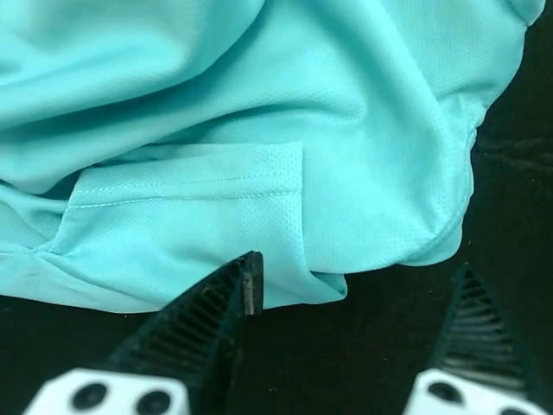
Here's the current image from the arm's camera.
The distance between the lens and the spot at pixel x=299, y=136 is 15.6 cm.
